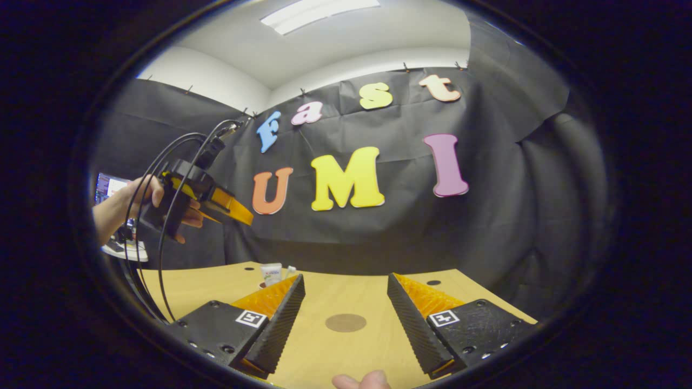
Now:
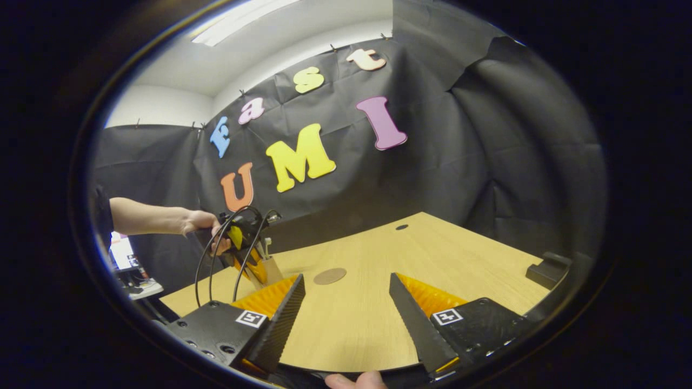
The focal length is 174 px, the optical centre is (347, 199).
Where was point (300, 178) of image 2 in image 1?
[341, 202]
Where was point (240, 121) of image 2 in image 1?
[293, 121]
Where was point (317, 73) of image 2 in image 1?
[386, 91]
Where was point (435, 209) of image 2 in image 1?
[470, 269]
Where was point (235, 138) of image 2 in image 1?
[283, 137]
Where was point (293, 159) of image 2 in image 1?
[339, 179]
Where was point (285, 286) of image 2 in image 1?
on the gripper
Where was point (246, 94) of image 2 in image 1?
[307, 94]
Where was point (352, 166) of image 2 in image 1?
[401, 206]
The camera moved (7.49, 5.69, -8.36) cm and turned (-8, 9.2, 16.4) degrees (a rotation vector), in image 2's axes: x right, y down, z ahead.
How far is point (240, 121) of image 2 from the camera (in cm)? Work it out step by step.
Same point in image 1: (293, 121)
Lens distortion: too large to triangulate
Estimated depth ≈ 104.0 cm
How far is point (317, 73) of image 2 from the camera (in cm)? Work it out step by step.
Same point in image 1: (386, 91)
Lens distortion: too large to triangulate
Estimated depth ≈ 85.7 cm
